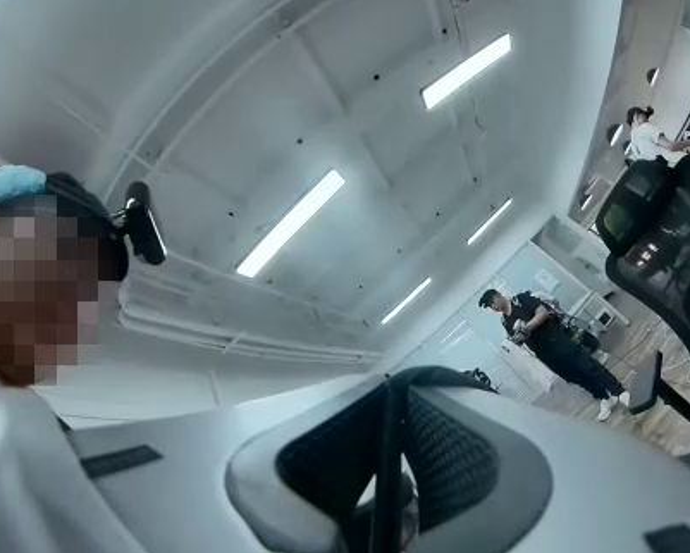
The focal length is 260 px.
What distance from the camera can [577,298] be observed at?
3824mm

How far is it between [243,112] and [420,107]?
7.198 ft

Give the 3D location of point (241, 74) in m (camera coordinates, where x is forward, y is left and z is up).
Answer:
(1.706, 0.884, 1.534)

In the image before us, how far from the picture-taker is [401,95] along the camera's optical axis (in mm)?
2645

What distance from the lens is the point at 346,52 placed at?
204.8cm

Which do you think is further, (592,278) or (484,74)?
(592,278)

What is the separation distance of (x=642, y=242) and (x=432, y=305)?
16.534 feet

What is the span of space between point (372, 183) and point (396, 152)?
55.4cm

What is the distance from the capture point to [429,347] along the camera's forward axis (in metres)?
5.322

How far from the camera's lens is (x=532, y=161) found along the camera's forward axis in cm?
410.0

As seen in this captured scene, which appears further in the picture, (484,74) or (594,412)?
(484,74)

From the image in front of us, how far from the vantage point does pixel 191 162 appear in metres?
2.210

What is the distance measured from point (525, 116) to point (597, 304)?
370.9cm

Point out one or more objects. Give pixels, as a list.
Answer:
- narrow black strap (386, 529)

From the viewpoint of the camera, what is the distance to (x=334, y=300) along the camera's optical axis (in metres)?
5.183

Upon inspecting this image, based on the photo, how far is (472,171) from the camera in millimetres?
4352

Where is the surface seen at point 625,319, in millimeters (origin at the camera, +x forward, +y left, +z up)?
(2698, -4435, -832)

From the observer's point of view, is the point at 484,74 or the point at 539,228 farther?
the point at 539,228
